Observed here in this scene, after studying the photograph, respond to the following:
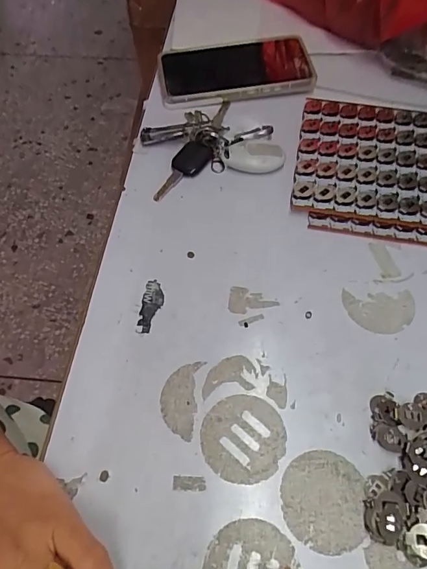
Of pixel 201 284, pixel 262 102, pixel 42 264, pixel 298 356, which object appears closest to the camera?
pixel 298 356

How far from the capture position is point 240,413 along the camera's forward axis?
0.907 ft

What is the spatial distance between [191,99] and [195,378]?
292 mm

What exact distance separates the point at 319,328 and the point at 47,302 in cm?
103.3

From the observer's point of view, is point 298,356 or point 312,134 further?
point 312,134

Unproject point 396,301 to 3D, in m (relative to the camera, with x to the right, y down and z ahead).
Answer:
(0.139, 0.013, 0.319)

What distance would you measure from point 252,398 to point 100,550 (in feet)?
0.41

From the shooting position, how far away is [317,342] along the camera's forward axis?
301mm

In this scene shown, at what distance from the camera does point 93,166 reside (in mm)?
1501

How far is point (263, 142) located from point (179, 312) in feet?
0.61

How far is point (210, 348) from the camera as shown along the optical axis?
300mm

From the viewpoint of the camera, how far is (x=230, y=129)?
42.0cm

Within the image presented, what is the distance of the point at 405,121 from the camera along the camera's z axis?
41.0 centimetres

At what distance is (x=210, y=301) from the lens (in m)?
0.32

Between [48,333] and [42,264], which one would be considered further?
[42,264]

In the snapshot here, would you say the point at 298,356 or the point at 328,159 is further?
the point at 328,159

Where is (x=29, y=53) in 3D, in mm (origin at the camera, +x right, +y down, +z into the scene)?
(-859, -1080, 1953)

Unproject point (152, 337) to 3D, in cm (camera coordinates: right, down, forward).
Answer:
(-4.4, 3.9, 30.6)

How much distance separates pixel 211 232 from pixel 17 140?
1.47 m

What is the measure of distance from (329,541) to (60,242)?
123.6 cm

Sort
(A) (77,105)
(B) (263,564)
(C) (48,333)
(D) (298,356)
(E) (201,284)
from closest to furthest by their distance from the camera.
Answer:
(B) (263,564), (D) (298,356), (E) (201,284), (C) (48,333), (A) (77,105)

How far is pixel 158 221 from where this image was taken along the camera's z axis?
370 mm

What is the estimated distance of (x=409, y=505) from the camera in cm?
24.2
